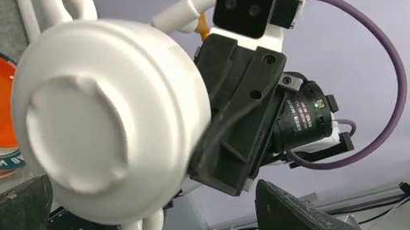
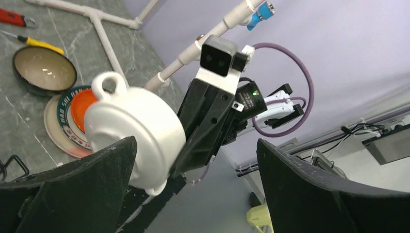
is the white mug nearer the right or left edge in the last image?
Left.
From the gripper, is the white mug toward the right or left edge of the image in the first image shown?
Left.
